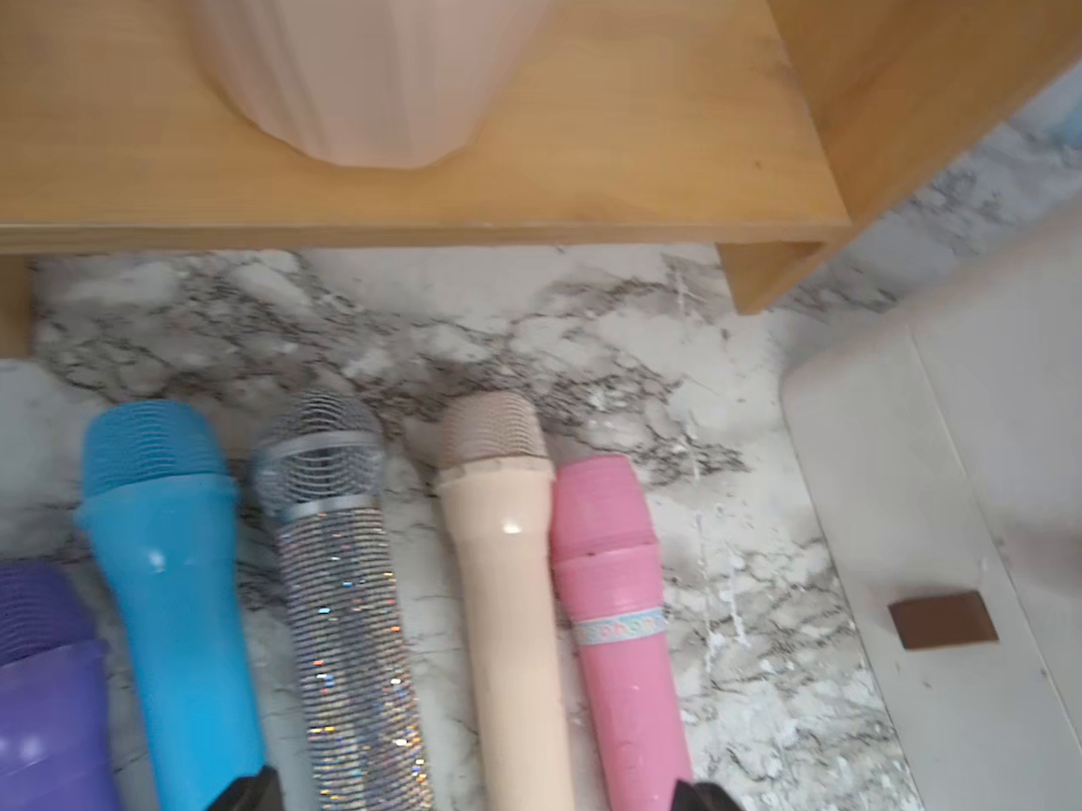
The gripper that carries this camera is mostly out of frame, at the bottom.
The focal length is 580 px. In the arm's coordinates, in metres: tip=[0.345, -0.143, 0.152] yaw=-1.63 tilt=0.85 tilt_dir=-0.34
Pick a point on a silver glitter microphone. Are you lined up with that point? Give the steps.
Silver glitter microphone: at (354, 666)
Going straight down, the gripper lands at: (376, 751)
Gap right in the image ≈ -0.008 m
Gap up in the image ≈ 0.025 m
Image right, in the arm's axes = (cos(yaw), sin(yaw)) = (cos(-1.63), sin(-1.63)) = (-0.059, -0.998)
Image up, in the arm's axes = (-sin(yaw), cos(yaw)) = (0.998, -0.059)
Move = gap right × image right + gap up × image up = -0.008 × (-0.059, -0.998) + 0.025 × (0.998, -0.059) = (0.025, 0.007) m
Goal = tip + move = (0.345, -0.143) + (0.025, 0.007) = (0.370, -0.136) m
Distance to move = √(0.025² + 0.007²) = 0.026 m
Lined up (within 0.02 m)? 0.026 ≥ 0.02, so no
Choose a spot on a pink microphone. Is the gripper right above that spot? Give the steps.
Pink microphone: at (618, 649)
Going straight down, the gripper lands at: (376, 751)
Gap right in the image ≈ 0.093 m
Gap up in the image ≈ 0.032 m
Image right, in the arm's axes = (cos(yaw), sin(yaw)) = (cos(-1.63), sin(-1.63)) = (-0.059, -0.998)
Image up, in the arm's axes = (-sin(yaw), cos(yaw)) = (0.998, -0.059)
Move = gap right × image right + gap up × image up = 0.093 × (-0.059, -0.998) + 0.032 × (0.998, -0.059) = (0.026, -0.095) m
Goal = tip + move = (0.345, -0.143) + (0.026, -0.095) = (0.371, -0.238) m
Distance to move = √(0.026² + (-0.095)²) = 0.098 m
Lined up (within 0.02 m)? 0.098 ≥ 0.02, so no
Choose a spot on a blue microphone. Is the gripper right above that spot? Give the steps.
Blue microphone: at (175, 621)
Going straight down, the gripper lands at: (376, 751)
Gap right in the image ≈ -0.066 m
Gap up in the image ≈ 0.037 m
Image right, in the arm's axes = (cos(yaw), sin(yaw)) = (cos(-1.63), sin(-1.63)) = (-0.059, -0.998)
Image up, in the arm's axes = (-sin(yaw), cos(yaw)) = (0.998, -0.059)
Move = gap right × image right + gap up × image up = -0.066 × (-0.059, -0.998) + 0.037 × (0.998, -0.059) = (0.041, 0.064) m
Goal = tip + move = (0.345, -0.143) + (0.041, 0.064) = (0.386, -0.079) m
Distance to move = √(0.041² + 0.064²) = 0.076 m
Lined up (within 0.02 m)? 0.076 ≥ 0.02, so no
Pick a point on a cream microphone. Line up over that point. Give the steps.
Cream microphone: at (510, 621)
Going straight down, the gripper lands at: (376, 751)
Gap right in the image ≈ 0.049 m
Gap up in the image ≈ 0.041 m
Image right, in the arm's axes = (cos(yaw), sin(yaw)) = (cos(-1.63), sin(-1.63)) = (-0.059, -0.998)
Image up, in the arm's axes = (-sin(yaw), cos(yaw)) = (0.998, -0.059)
Move = gap right × image right + gap up × image up = 0.049 × (-0.059, -0.998) + 0.041 × (0.998, -0.059) = (0.038, -0.051) m
Goal = tip + move = (0.345, -0.143) + (0.038, -0.051) = (0.383, -0.194) m
Distance to move = √(0.038² + (-0.051)²) = 0.064 m
Already lined up (within 0.02 m)? 0.064 ≥ 0.02, so no
